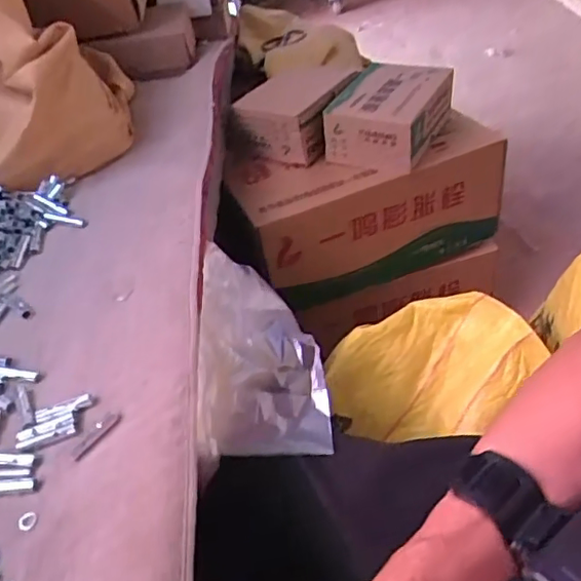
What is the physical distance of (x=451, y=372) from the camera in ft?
2.11

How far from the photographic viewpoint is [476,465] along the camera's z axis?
1.115 ft

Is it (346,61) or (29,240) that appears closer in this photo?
(29,240)

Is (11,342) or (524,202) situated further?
(524,202)

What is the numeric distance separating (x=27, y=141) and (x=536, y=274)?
3.012ft

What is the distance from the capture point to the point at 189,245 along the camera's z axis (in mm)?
598

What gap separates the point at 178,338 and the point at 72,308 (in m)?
0.12

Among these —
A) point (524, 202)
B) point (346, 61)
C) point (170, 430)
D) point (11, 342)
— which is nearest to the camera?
point (170, 430)

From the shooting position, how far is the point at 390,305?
929 mm

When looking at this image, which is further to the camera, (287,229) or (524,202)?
(524,202)

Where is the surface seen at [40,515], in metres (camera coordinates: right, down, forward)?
(-0.174, 0.157, 0.411)

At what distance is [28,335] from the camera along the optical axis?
0.54m

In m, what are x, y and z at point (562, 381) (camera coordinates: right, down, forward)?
(0.164, 0.055, 0.358)

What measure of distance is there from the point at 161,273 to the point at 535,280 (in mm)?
826

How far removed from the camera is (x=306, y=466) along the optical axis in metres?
0.51

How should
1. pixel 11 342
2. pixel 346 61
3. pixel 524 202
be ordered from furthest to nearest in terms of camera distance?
pixel 524 202 > pixel 346 61 > pixel 11 342

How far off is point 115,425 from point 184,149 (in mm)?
397

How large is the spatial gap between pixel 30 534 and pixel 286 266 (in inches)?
18.72

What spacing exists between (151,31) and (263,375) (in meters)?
0.57

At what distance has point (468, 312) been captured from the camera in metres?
0.64

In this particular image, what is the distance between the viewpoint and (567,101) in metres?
1.48

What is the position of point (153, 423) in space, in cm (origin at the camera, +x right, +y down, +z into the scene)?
(-10.3, 10.0, 44.6)

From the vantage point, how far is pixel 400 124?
29.68 inches
